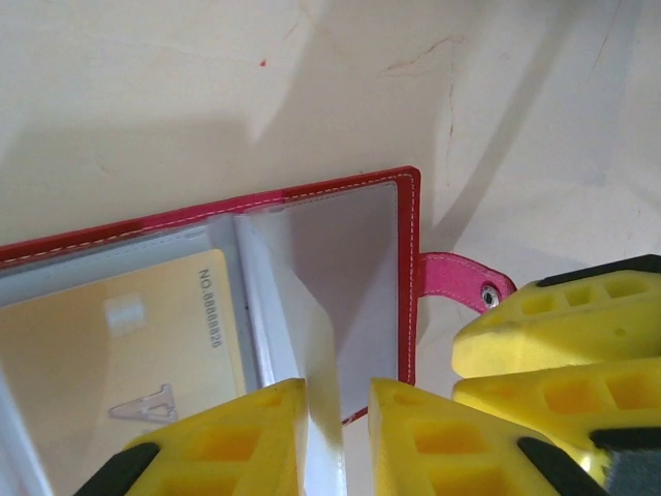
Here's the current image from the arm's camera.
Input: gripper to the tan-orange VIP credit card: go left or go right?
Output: Left.
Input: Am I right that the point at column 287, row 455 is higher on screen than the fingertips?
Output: No.
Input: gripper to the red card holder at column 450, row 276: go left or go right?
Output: Right.
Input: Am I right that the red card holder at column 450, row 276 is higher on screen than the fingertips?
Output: Yes.
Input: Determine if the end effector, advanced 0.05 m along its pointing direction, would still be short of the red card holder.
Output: Yes.
